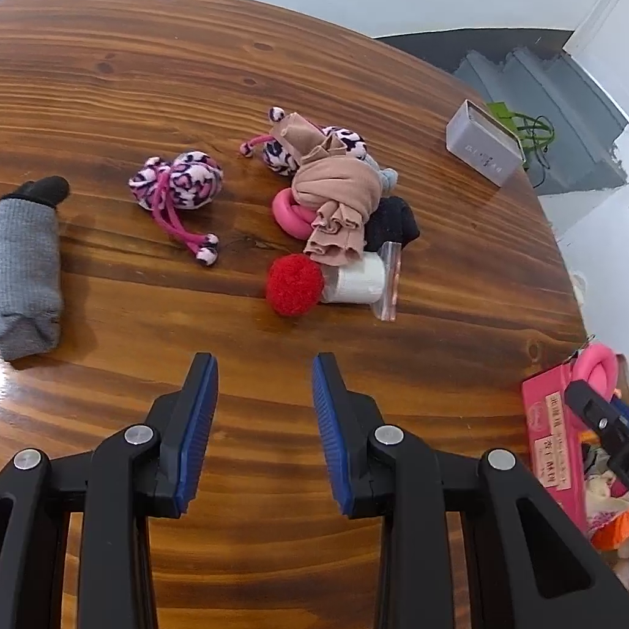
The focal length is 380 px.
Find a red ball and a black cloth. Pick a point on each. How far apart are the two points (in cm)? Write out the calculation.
Red ball: at (294, 284), depth ≈ 23.9 cm
Black cloth: at (393, 221), depth ≈ 27.9 cm
Gap across the image ≈ 9.3 cm
Depth gap = 27.9 - 23.9 = 4.0 cm
Distance = √(gap across the image² + depth gap²) = √(9.3² + 4.0²) = 10.1 cm
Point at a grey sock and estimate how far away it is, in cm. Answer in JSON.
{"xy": [22, 304], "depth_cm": 17.4}
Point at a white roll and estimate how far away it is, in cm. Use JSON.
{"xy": [358, 281], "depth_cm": 25.7}
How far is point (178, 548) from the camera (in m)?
0.167
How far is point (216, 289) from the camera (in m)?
0.262
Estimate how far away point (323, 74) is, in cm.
47.3
